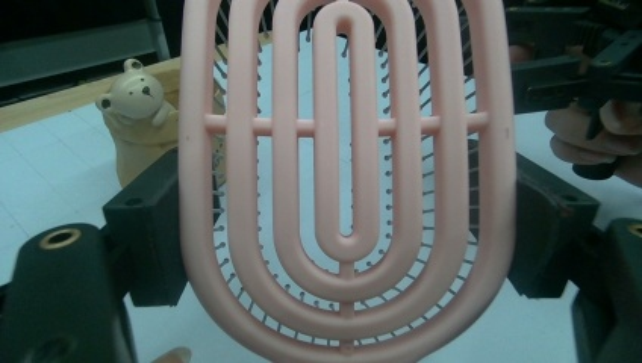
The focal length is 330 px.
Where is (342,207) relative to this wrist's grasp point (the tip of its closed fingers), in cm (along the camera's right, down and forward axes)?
(1.2, 2.5, 15.2)

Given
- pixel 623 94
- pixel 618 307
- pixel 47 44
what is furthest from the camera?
pixel 47 44

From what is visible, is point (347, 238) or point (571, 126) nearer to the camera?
point (347, 238)

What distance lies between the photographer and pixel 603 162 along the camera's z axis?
20.9cm

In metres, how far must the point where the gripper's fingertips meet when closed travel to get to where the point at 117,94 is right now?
0.14

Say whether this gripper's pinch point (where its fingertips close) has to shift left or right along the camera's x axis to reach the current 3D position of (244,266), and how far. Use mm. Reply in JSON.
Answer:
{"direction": "left", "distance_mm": 21}

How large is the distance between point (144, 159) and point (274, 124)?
0.18 meters

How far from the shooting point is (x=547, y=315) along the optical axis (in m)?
0.20

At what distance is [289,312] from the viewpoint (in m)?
0.07

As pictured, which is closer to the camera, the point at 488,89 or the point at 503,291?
the point at 488,89

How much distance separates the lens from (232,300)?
0.07 m

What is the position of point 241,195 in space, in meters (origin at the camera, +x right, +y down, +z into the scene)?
(-0.016, 0.003, 0.067)

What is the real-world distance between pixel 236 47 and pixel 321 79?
1.9 cm

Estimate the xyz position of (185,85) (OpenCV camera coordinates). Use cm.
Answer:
(-2.8, -2.0, 6.7)

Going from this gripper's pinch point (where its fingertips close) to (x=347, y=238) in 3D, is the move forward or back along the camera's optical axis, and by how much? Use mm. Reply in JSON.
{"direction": "back", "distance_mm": 38}

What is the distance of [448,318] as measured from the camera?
72 millimetres

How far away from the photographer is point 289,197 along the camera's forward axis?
0.07 m

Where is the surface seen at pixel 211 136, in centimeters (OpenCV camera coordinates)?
(-2.3, -1.0, 6.9)

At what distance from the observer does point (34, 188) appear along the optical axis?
25.3 centimetres

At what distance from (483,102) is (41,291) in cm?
8.7

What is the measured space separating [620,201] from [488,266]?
1.031ft

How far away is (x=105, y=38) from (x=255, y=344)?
1.85 m

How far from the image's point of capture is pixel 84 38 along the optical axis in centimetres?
142.5

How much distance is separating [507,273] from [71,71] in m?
1.87

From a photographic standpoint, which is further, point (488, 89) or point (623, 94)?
point (623, 94)

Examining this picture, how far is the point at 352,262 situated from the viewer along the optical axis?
6.9 centimetres

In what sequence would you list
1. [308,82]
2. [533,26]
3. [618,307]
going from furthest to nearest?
1. [308,82]
2. [533,26]
3. [618,307]
